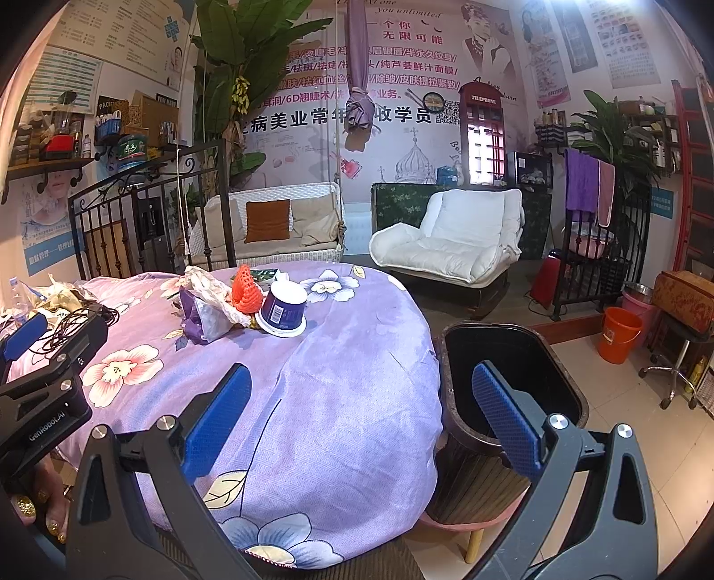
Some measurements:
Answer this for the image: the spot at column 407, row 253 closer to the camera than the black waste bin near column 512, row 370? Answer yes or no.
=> no
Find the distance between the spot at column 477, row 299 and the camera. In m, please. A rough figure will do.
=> 1.39 m
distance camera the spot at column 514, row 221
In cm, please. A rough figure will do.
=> 166 cm
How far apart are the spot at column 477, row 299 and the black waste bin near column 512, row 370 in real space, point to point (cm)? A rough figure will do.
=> 97 cm
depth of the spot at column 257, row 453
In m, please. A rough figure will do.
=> 0.21 m
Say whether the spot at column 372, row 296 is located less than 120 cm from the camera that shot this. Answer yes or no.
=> yes
